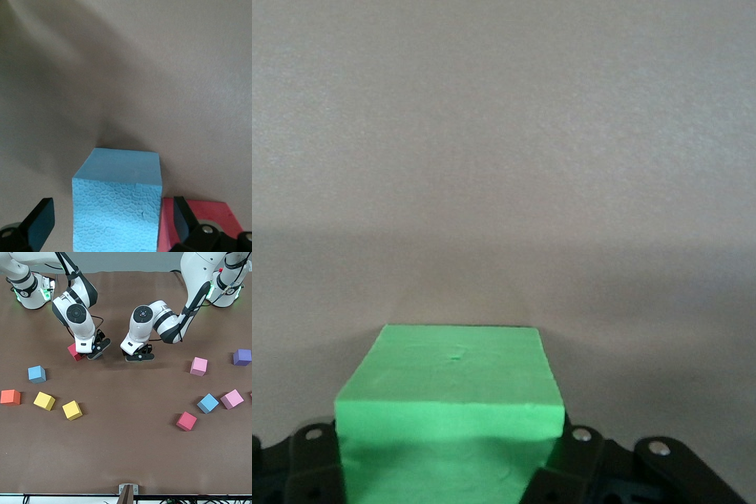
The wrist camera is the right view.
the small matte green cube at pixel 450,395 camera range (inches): 4.3
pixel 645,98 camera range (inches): 6.1
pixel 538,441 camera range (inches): 4.3
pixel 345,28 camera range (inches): 5.6
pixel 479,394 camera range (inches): 4.3
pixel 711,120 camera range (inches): 6.2
